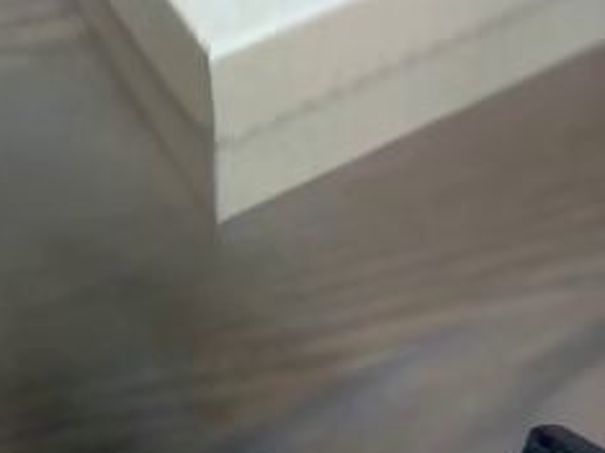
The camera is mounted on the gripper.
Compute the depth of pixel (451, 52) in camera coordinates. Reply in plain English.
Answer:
31.3cm from the camera.
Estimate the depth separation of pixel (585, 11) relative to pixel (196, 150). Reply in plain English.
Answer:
The gap is 5.0cm.
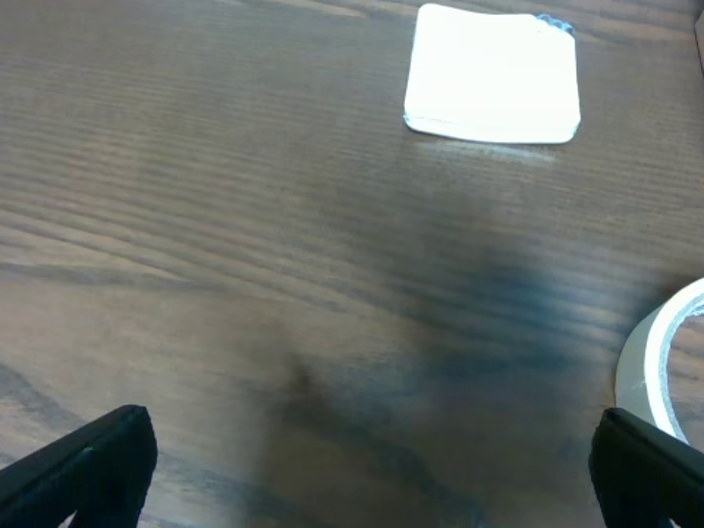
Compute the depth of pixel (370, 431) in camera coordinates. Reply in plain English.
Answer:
16.9cm from the camera.
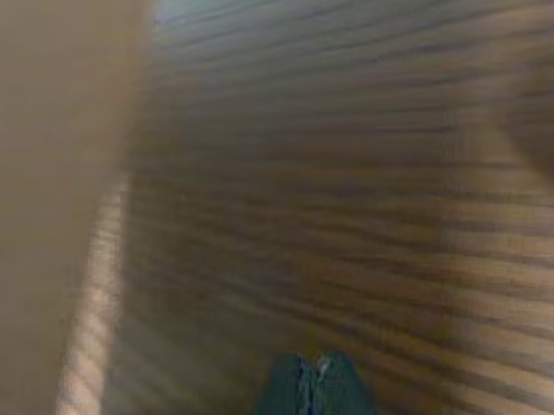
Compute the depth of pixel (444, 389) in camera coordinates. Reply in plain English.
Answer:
14.3cm from the camera.
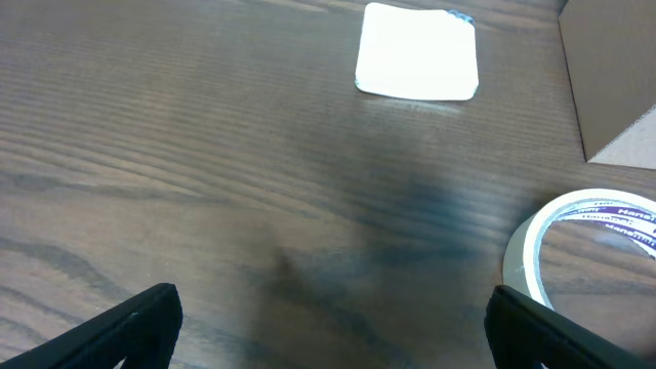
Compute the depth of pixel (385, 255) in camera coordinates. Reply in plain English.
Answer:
17.8cm from the camera.
